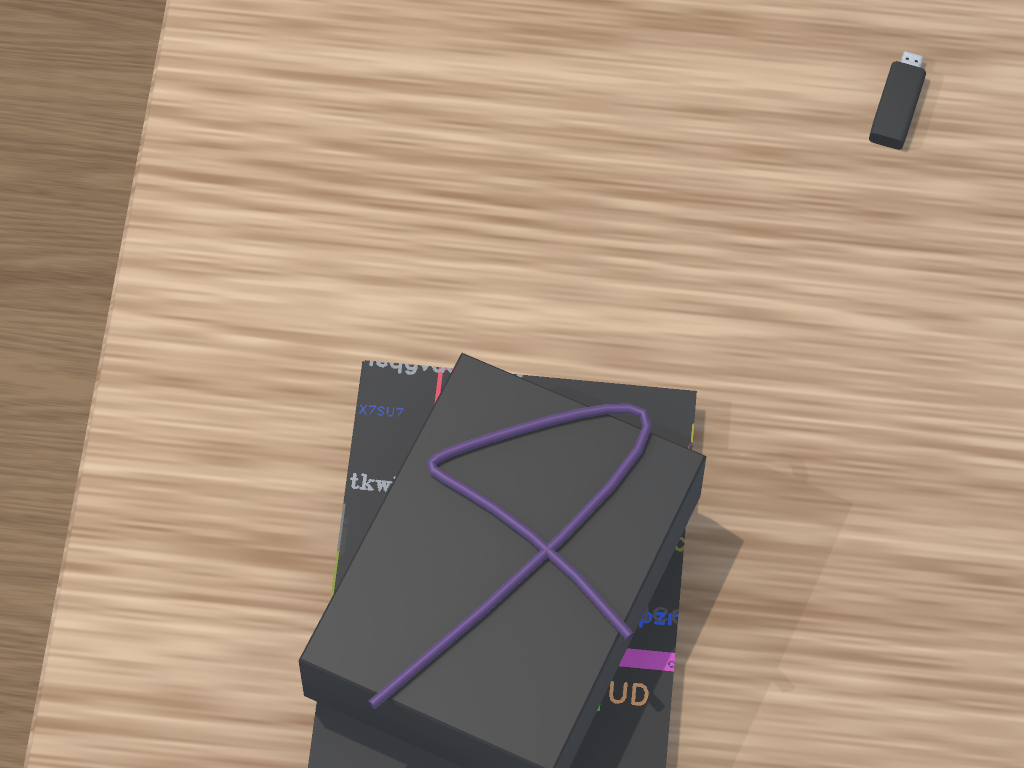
Question: What distance is the plug at pixel x=898, y=101 from the camera at, in cm?
Answer: ~122 cm

Question: I need the actual distance from the plug at pixel x=898, y=101 to the box at pixel x=465, y=553, not the on-screen one. I need it in cm.
Answer: ~27 cm

Question: Let me know the depth of the box at pixel x=465, y=553. I need it in cm.
Answer: ~109 cm

Question: The point at x=804, y=38 from the point at x=342, y=715, distance, in cm?
Answer: ~34 cm

Question: Let me know whether the point at x=804, y=38 is farther from the camera than 50 cm.
Answer: Yes

Question: Looking at this photo, what's the depth of the point at x=609, y=553, in cm?
Answer: ~109 cm

